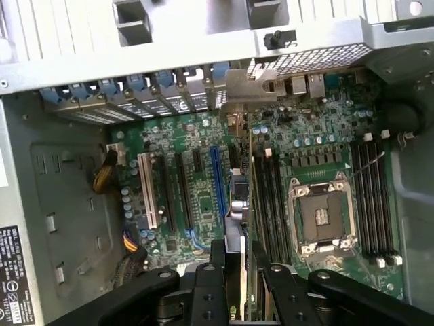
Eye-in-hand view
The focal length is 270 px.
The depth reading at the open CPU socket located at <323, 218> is 315mm.
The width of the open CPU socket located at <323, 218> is 76mm.
